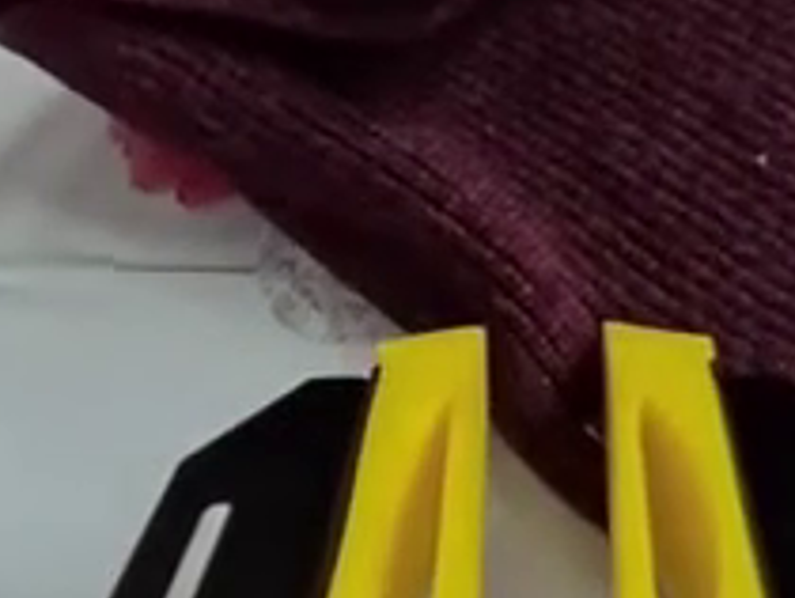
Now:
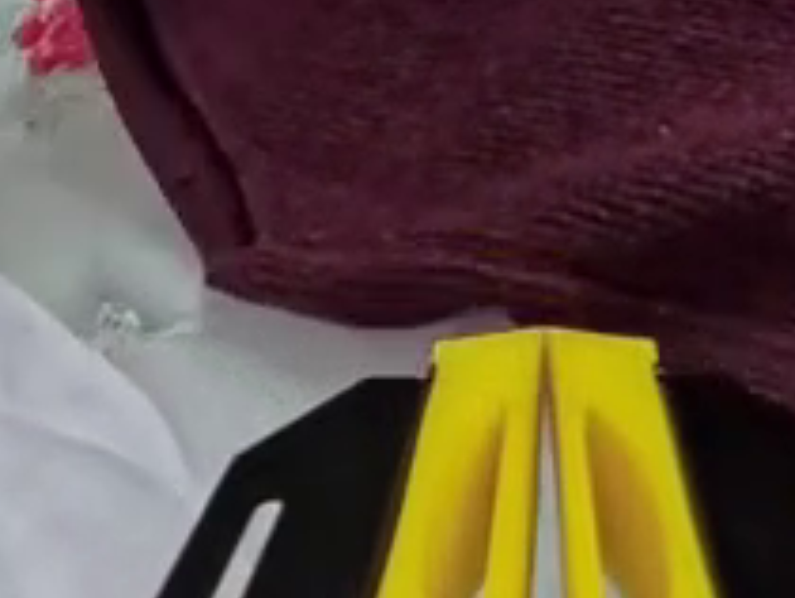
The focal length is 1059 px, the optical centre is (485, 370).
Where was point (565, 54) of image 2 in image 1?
[587, 26]
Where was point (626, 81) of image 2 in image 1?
[671, 96]
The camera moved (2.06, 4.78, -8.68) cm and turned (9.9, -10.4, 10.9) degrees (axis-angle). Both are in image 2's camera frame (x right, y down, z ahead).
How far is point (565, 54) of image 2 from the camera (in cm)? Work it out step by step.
Match in image 1: (587, 26)
Lens distortion: too large to triangulate
Depth ~ 26.8 cm
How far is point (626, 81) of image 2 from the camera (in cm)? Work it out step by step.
Match in image 1: (671, 96)
Lens distortion: small
With the camera's turn undone = (671, 96) rotated by (-9.9, 10.4, -10.9) degrees = (828, 228)
Shift in x = 828 - 626 = 202 px
Pixels from centre = 828 - 485 = 343 px
Depth = (focal length * move right - pixels from centre * move ahead) / shift = (1059 * 2.06 - 343 * (-8.68)) / 202 = (2181.54 - (-2977.24)) / 202 = 5158.78 / 202 = 25.5 cm
